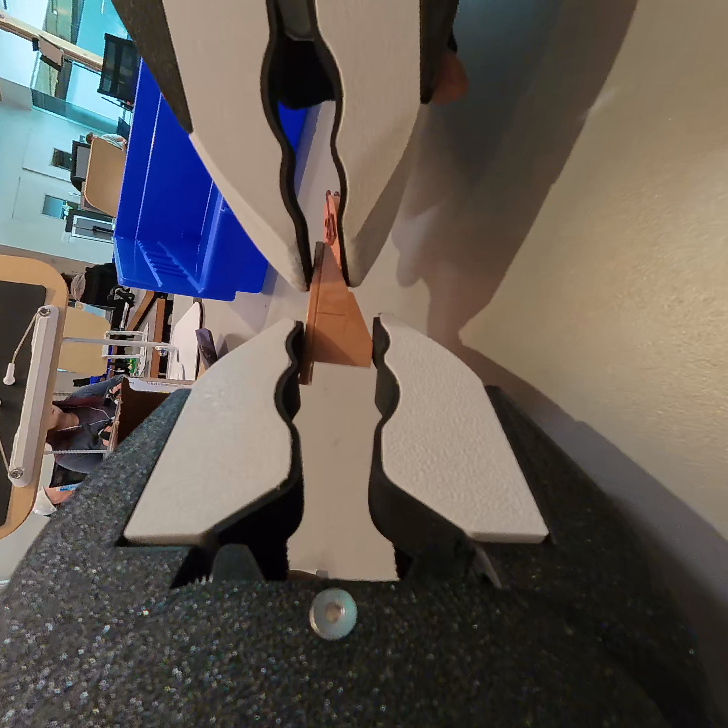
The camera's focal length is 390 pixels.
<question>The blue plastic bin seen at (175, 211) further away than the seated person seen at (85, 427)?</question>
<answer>Nope.</answer>
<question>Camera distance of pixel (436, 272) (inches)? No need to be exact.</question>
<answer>Looks like 6 in.</answer>
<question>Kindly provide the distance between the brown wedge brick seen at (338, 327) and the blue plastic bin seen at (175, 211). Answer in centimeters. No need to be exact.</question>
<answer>46 cm</answer>
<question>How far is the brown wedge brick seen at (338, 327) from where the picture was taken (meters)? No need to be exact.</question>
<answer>The camera is 0.13 m from the brown wedge brick seen at (338, 327).</answer>
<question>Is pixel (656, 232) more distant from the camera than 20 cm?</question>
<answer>Nope.</answer>
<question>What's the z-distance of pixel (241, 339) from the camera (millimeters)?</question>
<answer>Maybe 343 mm.</answer>
